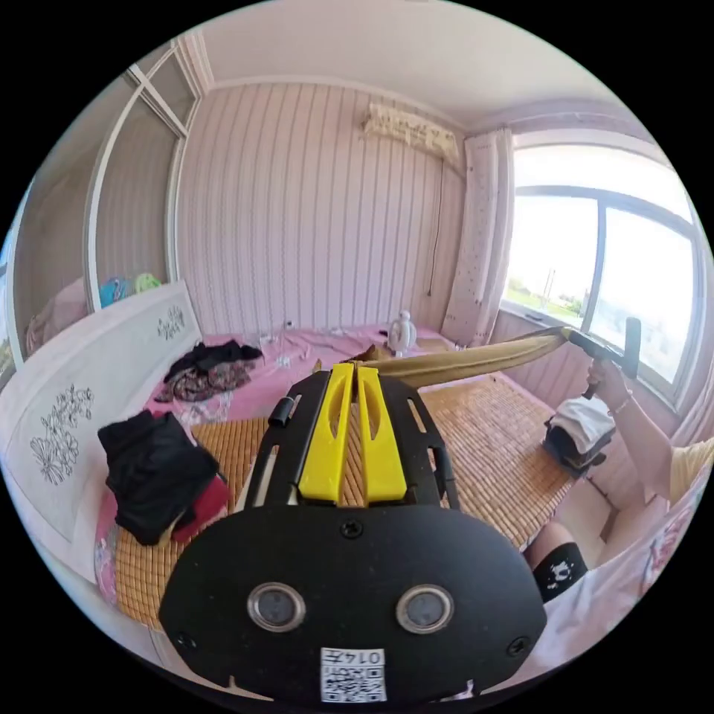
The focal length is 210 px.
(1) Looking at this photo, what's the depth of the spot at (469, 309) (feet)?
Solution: 8ft
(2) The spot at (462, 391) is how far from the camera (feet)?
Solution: 4ft
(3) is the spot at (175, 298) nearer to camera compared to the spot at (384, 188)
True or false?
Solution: true
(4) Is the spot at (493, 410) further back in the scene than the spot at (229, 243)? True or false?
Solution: false
